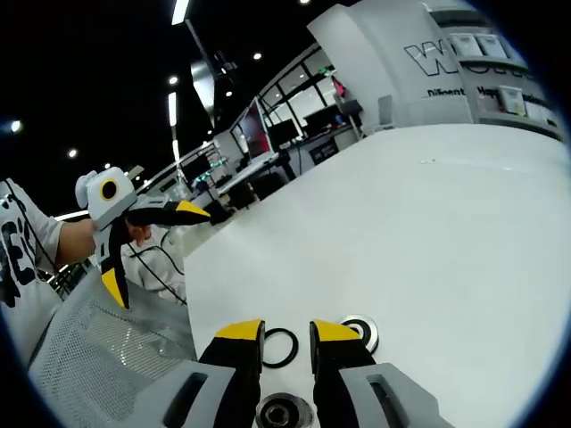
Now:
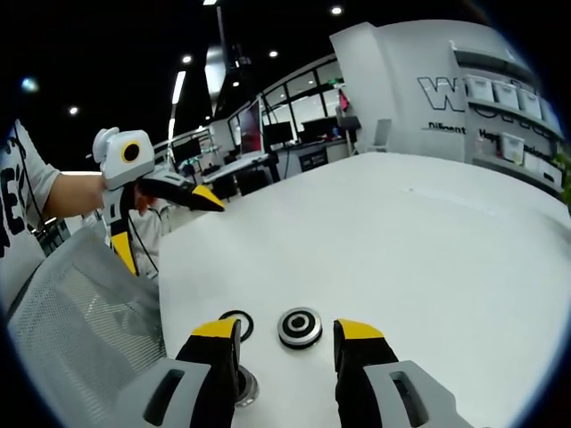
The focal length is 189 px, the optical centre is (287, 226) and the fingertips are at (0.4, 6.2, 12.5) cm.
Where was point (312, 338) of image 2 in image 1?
[369, 350]
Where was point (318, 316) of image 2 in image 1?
[373, 323]
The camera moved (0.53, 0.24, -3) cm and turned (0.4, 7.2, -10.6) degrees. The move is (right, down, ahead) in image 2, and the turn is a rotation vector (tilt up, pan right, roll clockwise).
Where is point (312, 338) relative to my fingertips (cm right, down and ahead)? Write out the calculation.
Same point in image 1: (369, 350)
Lens distortion: too large to triangulate
Depth by eye ≈ 14.3 cm
Right of the camera ≈ 2.2 cm
Down from the camera ≈ 9.7 cm
Offset = (right, down, depth) - fingertips = (2.2, 9.7, 14.3) - (0.4, 6.2, 12.5) = (1.8, 3.5, 1.8) cm
Between the fingers? no
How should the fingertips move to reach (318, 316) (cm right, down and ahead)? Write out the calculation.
Same point in image 1: (373, 323)
Lens distortion: too large to triangulate
Depth by eye ≈ 16.2 cm
Right of the camera ≈ 2.9 cm
Down from the camera ≈ 8.4 cm
Offset = (right, down, depth) - fingertips = (2.9, 8.4, 16.2) - (0.4, 6.2, 12.5) = (2.5, 2.2, 3.7) cm
Between the fingers? no
